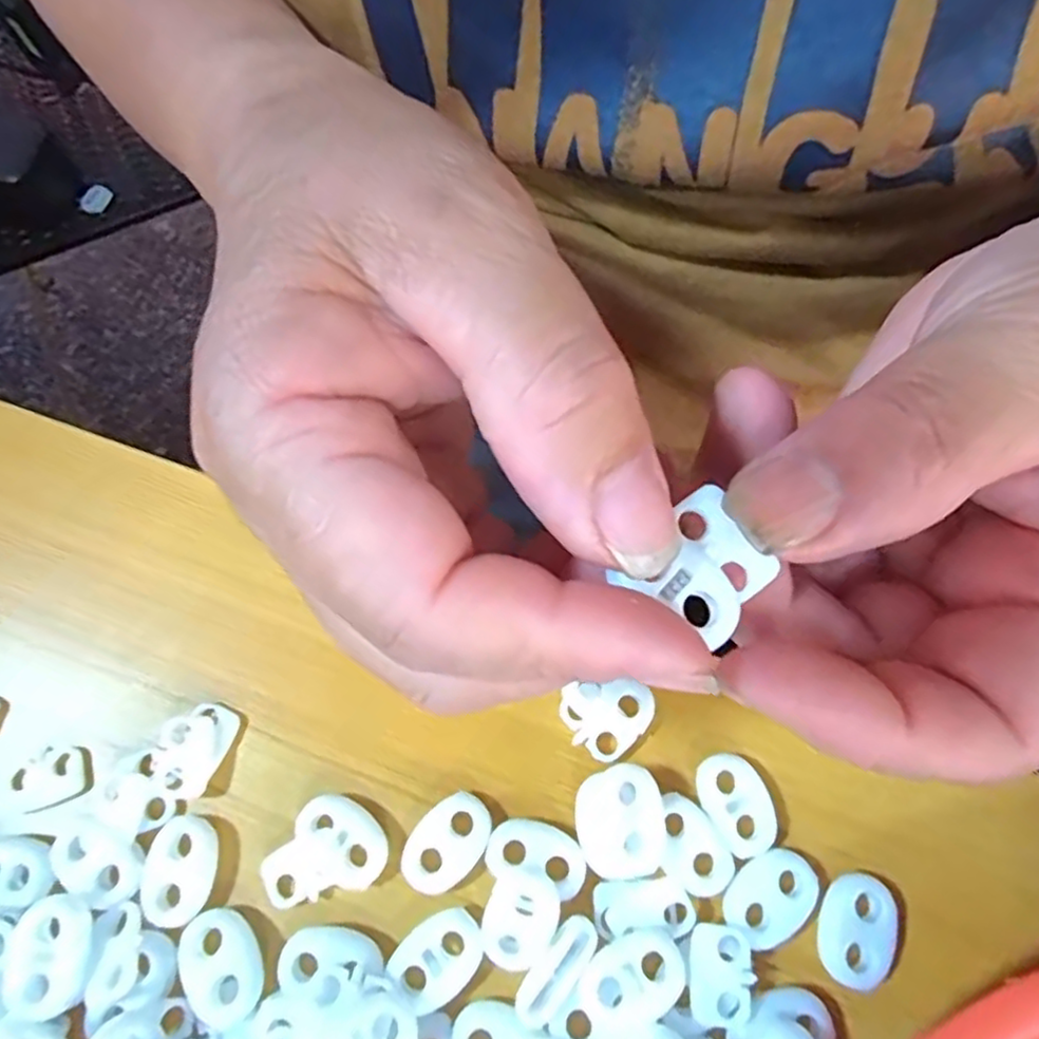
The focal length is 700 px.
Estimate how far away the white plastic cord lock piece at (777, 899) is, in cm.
15.1
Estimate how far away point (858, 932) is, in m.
0.146
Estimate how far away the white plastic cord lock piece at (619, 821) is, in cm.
15.3
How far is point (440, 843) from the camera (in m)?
0.155
